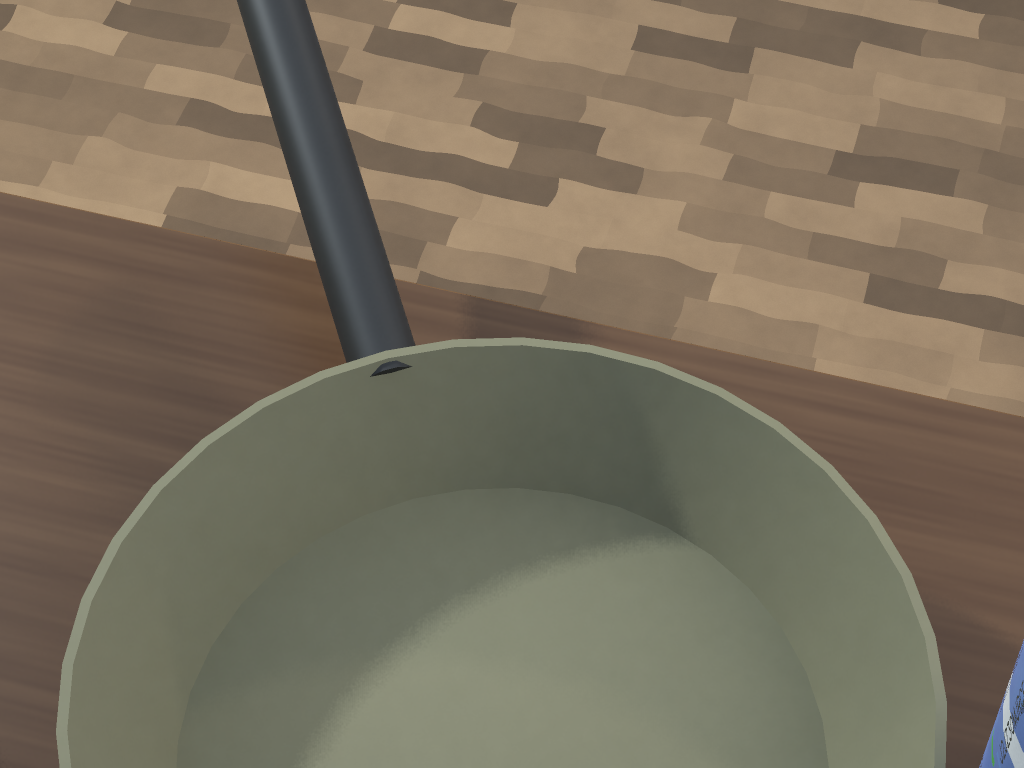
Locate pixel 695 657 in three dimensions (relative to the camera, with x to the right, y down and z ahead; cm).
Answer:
(5.4, 8.0, 67.0)

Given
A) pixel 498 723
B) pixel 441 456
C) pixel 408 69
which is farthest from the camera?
pixel 408 69

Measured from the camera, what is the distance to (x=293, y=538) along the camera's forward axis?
27.16 inches

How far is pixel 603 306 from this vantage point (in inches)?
67.61

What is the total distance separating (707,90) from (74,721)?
4.315ft

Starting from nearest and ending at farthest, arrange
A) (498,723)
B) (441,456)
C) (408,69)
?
1. (498,723)
2. (441,456)
3. (408,69)

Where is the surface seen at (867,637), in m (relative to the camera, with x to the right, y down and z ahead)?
(0.101, 0.072, 0.647)

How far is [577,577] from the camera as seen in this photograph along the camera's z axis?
687mm

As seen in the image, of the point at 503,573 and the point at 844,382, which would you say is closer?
the point at 503,573

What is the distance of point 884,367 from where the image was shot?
1683mm

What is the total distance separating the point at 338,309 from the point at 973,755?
23.1 centimetres

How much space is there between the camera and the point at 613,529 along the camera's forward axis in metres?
0.697

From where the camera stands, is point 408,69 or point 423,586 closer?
point 423,586

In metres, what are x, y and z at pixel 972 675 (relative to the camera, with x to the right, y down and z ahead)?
(0.136, 0.086, 0.671)

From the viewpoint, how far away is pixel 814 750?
0.652 metres

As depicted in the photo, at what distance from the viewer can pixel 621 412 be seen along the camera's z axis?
2.268ft

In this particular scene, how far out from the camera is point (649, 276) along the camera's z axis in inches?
68.32

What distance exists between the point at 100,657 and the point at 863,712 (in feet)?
0.701

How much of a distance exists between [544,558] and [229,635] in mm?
97

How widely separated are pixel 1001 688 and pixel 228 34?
4.386 ft

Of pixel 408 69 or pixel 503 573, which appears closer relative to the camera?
pixel 503 573

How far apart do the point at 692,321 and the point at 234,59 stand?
1.498 ft

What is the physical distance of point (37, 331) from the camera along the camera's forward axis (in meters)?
0.749
